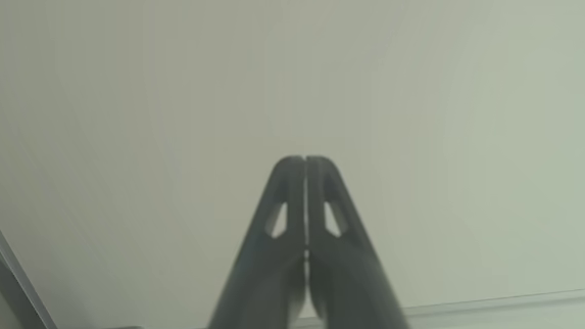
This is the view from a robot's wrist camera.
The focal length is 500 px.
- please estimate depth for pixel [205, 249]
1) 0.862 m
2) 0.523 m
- 1) 0.862 m
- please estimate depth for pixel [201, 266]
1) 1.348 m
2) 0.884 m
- 2) 0.884 m
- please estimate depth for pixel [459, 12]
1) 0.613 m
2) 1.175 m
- 1) 0.613 m
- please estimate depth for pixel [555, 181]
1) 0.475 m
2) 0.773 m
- 2) 0.773 m
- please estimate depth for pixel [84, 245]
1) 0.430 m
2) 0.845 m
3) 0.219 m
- 2) 0.845 m
